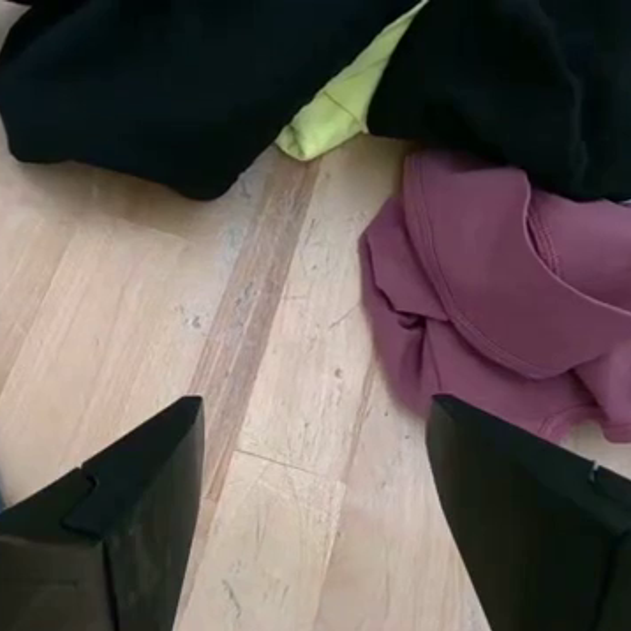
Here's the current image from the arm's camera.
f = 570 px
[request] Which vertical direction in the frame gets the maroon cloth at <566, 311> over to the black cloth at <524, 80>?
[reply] Up
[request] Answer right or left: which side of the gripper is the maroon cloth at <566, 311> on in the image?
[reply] Right
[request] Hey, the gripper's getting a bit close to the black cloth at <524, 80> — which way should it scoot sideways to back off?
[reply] Left
